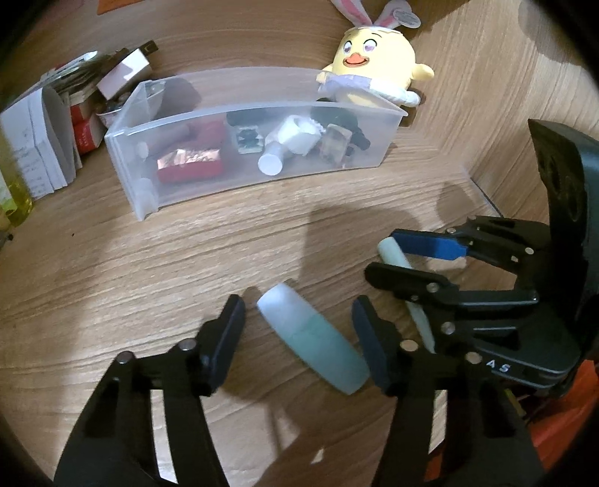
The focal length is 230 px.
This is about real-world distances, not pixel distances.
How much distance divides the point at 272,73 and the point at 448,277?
1.005 feet

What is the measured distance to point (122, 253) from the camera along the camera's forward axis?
5.22 inches

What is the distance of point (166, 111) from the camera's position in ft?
0.713

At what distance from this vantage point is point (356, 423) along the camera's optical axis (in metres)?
0.093

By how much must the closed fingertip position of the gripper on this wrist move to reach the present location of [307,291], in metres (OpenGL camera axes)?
(0.005, 0.005, -0.010)

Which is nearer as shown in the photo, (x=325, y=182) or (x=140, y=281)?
(x=140, y=281)

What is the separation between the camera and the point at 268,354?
11.3 cm

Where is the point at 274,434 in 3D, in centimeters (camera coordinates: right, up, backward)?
(-1.2, -9.6, -8.5)

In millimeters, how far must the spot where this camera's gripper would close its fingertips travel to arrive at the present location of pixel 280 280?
19

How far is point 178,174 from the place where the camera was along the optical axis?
14.6 cm

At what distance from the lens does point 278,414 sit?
93 mm

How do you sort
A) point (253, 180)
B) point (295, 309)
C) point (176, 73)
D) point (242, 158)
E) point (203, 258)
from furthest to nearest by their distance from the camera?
point (176, 73)
point (253, 180)
point (242, 158)
point (203, 258)
point (295, 309)

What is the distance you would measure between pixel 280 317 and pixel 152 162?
130mm

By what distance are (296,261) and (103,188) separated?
0.210 m

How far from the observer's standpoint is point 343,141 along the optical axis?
192mm

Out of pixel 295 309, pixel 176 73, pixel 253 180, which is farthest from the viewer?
pixel 176 73

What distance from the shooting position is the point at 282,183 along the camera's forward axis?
20.1 cm

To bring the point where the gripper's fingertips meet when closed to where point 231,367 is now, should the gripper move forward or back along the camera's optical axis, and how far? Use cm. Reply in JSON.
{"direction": "back", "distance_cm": 2.6}

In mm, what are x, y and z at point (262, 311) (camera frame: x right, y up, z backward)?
(-20, -37, -120)

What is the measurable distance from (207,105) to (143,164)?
0.169m

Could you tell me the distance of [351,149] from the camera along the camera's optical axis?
0.675 feet

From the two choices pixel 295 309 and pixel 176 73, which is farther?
pixel 176 73

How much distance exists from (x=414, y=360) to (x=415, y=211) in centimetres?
17.5

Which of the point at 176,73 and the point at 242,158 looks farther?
the point at 176,73

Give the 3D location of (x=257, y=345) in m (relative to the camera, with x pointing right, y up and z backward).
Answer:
(-0.022, -0.056, -0.115)

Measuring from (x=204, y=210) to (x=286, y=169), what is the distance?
78 mm

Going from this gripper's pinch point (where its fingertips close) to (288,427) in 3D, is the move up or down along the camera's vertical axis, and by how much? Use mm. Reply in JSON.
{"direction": "down", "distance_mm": 59}
